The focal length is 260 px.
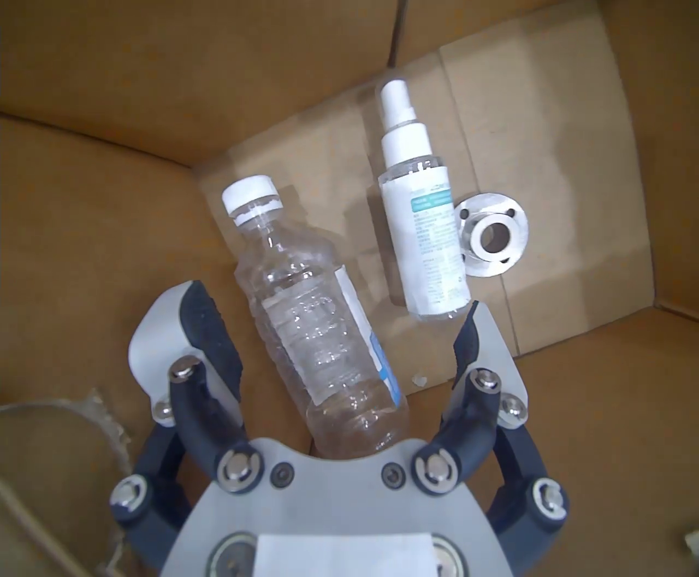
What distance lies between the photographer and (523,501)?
6.3 cm

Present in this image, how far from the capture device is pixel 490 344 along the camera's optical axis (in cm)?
9.3

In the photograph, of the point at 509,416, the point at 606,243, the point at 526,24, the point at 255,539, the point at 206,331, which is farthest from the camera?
the point at 606,243

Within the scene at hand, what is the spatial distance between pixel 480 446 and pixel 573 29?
0.29 m

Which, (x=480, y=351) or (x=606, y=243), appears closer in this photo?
(x=480, y=351)

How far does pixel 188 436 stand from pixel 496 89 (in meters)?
0.27

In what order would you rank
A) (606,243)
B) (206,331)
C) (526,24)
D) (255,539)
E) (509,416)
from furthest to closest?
(606,243), (526,24), (206,331), (509,416), (255,539)

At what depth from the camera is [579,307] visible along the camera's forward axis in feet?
0.72

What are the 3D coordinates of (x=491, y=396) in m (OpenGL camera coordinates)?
(0.045, -0.031, -0.076)

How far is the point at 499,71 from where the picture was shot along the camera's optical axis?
0.18 m

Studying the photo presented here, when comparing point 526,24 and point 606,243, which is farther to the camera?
point 606,243

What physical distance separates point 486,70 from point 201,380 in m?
0.27

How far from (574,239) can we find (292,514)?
0.890 ft

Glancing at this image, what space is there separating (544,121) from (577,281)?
134 mm

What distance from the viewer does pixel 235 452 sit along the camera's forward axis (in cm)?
6.2

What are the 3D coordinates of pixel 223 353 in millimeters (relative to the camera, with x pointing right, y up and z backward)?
(-46, -24, -102)

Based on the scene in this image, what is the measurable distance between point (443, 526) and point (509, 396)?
0.144 ft

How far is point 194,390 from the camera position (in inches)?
2.88

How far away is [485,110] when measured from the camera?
190 mm

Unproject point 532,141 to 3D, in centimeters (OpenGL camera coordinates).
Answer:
(14.9, 11.6, -19.3)

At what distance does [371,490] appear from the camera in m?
0.06

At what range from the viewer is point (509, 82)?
0.18m
